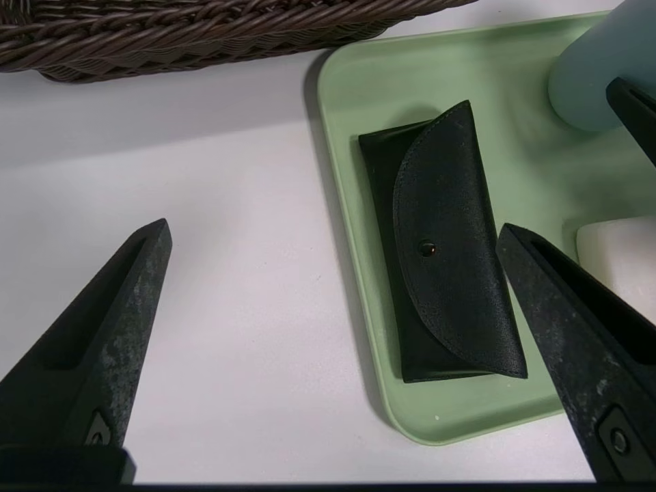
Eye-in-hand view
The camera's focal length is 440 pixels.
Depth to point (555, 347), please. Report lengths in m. About 0.101 metres.
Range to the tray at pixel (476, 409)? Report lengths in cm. It's roughly 29.4 centimetres from the lens.
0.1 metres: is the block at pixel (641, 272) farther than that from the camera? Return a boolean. True
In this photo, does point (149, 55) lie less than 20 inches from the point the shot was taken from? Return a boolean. True
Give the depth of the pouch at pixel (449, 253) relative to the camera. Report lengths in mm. The camera is 268 millimetres from the pouch at pixel (449, 253).
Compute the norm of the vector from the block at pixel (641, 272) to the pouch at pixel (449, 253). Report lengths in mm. About 134 millimetres, straight-line.
